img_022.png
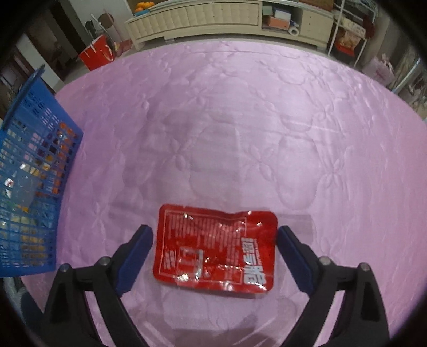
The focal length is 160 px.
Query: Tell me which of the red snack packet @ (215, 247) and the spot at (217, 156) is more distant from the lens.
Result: The spot at (217, 156).
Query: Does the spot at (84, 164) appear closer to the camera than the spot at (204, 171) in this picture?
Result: No.
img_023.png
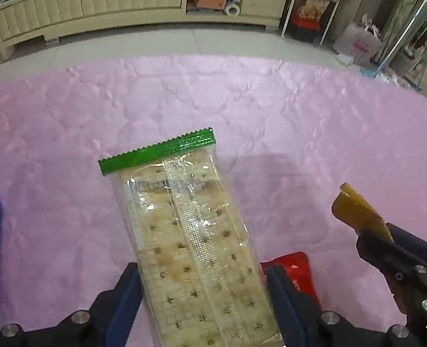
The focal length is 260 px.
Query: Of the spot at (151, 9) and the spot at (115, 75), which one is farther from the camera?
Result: The spot at (151, 9).
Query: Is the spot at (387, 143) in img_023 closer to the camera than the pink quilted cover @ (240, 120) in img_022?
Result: No.
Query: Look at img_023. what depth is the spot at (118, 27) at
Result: Approximately 120.4 centimeters.
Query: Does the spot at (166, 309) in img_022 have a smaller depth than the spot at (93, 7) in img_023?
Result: Yes.
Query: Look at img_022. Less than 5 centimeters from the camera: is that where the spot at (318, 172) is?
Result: No.
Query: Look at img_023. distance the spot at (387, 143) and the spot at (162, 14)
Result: Approximately 130.6 centimeters.
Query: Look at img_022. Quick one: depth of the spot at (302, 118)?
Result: Approximately 13.3 centimeters.
